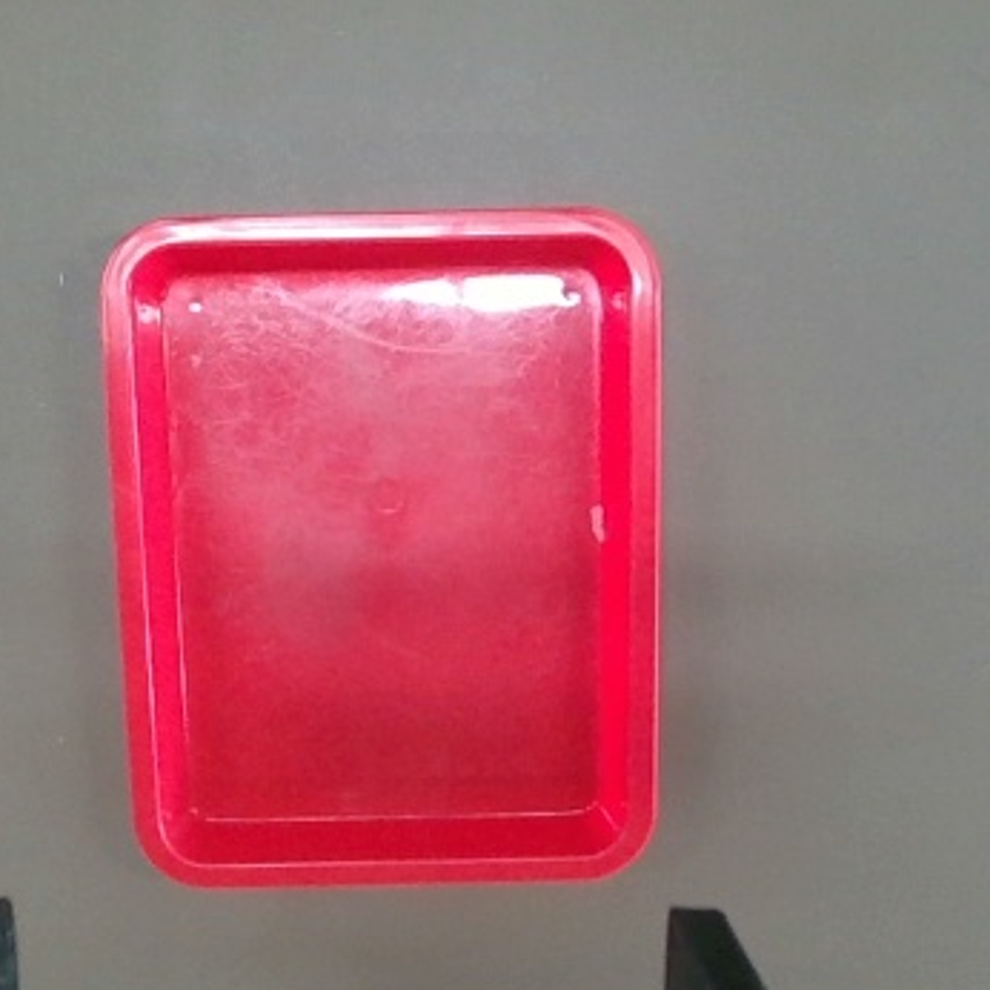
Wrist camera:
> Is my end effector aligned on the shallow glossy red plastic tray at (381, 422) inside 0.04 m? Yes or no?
no
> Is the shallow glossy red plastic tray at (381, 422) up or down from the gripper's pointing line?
Move up.
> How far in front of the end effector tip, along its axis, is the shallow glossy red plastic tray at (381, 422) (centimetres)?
Something like 40.7 cm.
